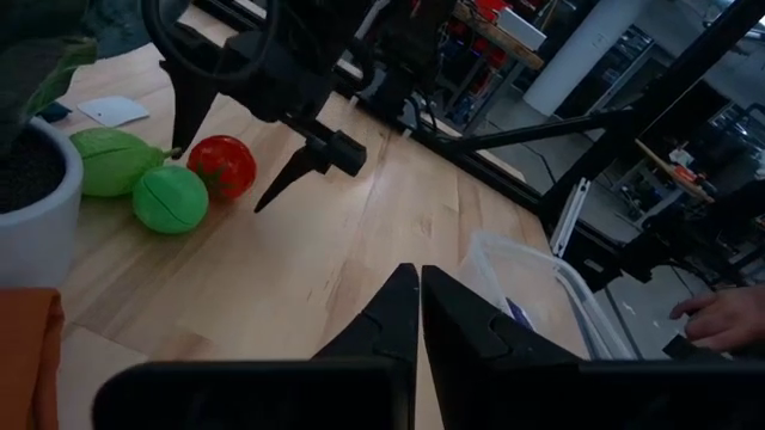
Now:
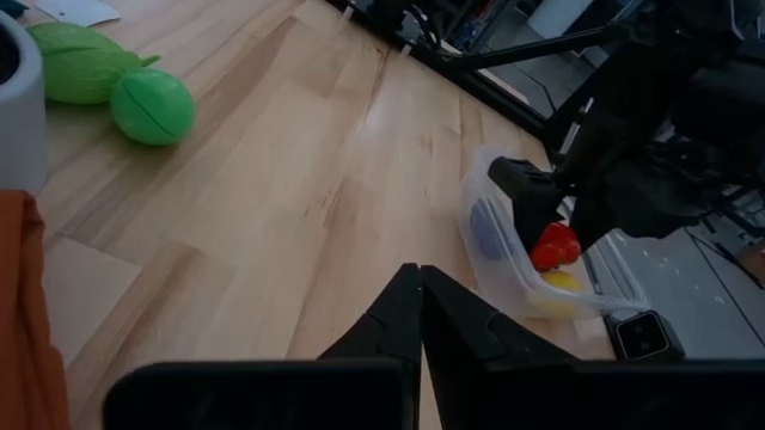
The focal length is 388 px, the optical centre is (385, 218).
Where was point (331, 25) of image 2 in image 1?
[340, 113]
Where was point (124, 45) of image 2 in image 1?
[150, 142]
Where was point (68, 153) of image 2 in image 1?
[91, 244]
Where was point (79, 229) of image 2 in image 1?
[93, 319]
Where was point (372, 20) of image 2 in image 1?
[375, 108]
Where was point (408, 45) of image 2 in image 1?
[408, 129]
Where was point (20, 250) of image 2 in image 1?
[41, 346]
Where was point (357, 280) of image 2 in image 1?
hidden
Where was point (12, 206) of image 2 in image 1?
[39, 304]
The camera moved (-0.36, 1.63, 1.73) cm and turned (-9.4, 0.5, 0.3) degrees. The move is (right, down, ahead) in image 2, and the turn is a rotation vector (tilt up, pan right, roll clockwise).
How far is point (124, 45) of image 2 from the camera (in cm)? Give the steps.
In image 1: (150, 142)
Lens distortion: small
Without the rotation = (150, 142) rotated by (9.4, -0.5, -0.3) degrees = (133, 74)
Disparity in y = 74 - 45 = 29 px
Pixels from centre = 74 - 218 = -144 px
Depth = (focal length * move down - pixels from centre * move ahead) / disparity = (388 * 1.63 - (-144) * 1.73) / 29 = (632.44 - (-249.12)) / 29 = 881.56 / 29 = 30.4 cm
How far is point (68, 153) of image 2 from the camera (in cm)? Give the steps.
In image 1: (91, 244)
Lens distortion: small
Without the rotation = (91, 244) rotated by (9.4, -0.5, -0.3) degrees = (85, 182)
Disparity in y = 182 - 153 = 29 px
Pixels from centre = 182 - 218 = -36 px
Depth = (focal length * move down - pixels from centre * move ahead) / disparity = (388 * 1.63 - (-36) * 1.73) / 29 = (632.44 - (-62.28)) / 29 = 694.72 / 29 = 24.0 cm
